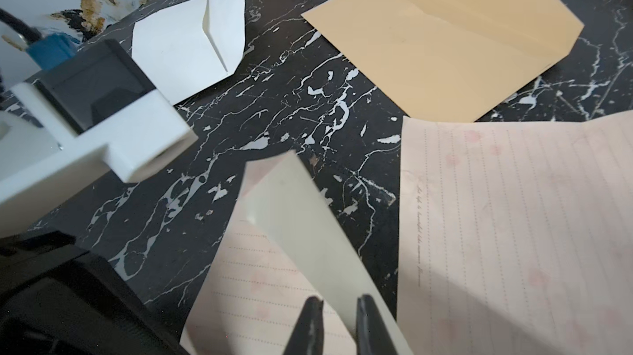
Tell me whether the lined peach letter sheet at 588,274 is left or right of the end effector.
right
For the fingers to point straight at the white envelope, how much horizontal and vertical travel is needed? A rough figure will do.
left by 7 inches; up by 1 inch
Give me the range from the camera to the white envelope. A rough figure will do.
~14 inches
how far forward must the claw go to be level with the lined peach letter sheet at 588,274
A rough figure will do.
~1 inch
